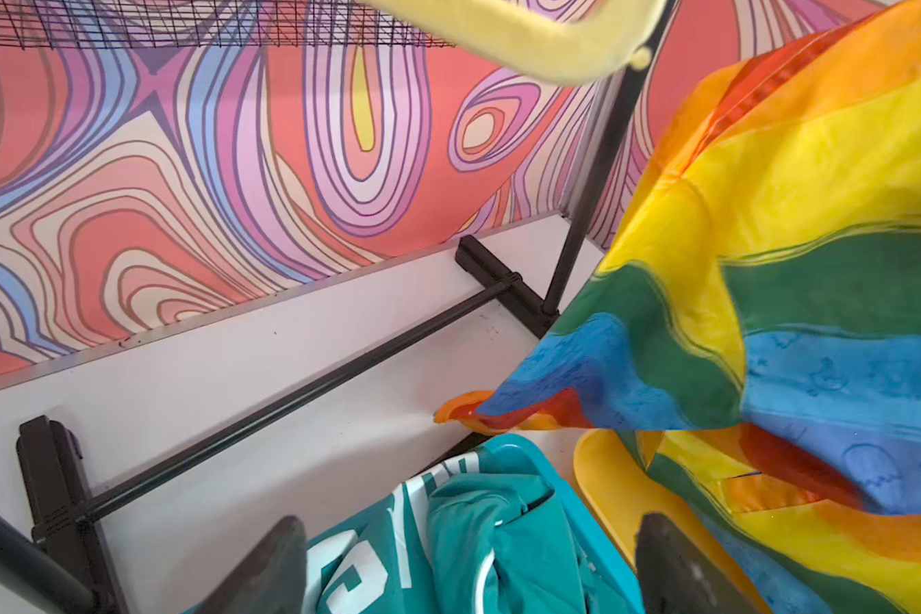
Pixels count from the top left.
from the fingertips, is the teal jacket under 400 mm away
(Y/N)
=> Y
